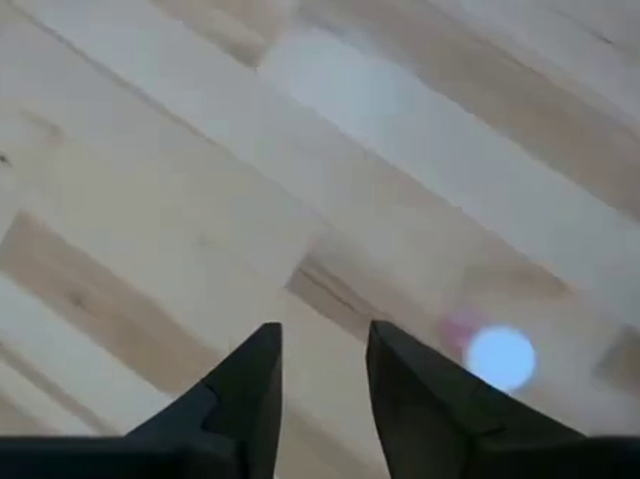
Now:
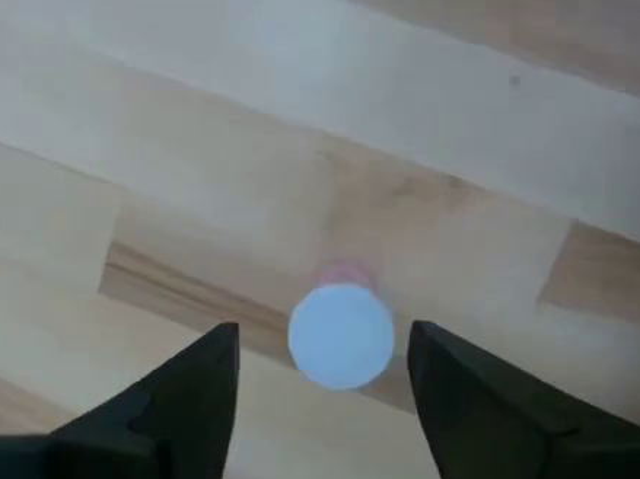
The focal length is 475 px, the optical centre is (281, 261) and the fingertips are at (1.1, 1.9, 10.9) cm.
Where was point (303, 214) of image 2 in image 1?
[450, 274]
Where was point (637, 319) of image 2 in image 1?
out of view
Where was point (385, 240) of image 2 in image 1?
[499, 307]
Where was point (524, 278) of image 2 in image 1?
[585, 356]
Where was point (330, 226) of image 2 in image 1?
[465, 287]
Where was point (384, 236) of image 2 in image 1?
[499, 303]
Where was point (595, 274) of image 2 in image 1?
[635, 367]
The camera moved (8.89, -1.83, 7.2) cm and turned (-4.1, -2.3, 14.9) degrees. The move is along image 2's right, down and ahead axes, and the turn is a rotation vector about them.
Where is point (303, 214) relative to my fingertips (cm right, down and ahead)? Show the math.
In image 1: (450, 274)
Lens distortion: small
Without the rotation = (450, 274) rotated by (4.1, 2.3, -14.9) degrees = (465, 193)
Disparity in x = 465 − 303 = 162 px
Pixels from centre = 465 − 281 = 184 px
Depth = (focal length × move right − pixels from centre × move ahead) ÷ disparity = (475 × 8.89 − 184 × 7.2) ÷ 162 = (4222.75 − 1324.8) ÷ 162 = 2897.95 ÷ 162 = 17.9 cm
Right of the camera = (x − centre x) × depth ÷ focal length = (303 − 281) × 17.9 ÷ 475 = 0.8 cm
Down from the camera = (y − centre y) × depth ÷ focal length = (214 − 261) × 17.9 ÷ 475 = -1.8 cm
Offset = (right, down, depth) − fingertips = (0.8, -1.8, 17.9) − (1.1, 1.9, 10.9) = (-0.3, -3.7, 7.0) cm
Between the fingers? no
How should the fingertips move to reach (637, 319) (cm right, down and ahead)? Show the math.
In image 1: out of view, so can't triangulate
Depth ≈ 17.3 cm
Right of the camera ≈ 13.2 cm
Down from the camera ≈ 2.1 cm
Offset = (right, down, depth) − fingertips = (13.2, 2.1, 17.3) − (1.1, 1.9, 10.9) = (12.1, 0.2, 6.4) cm
Between the fingers? no
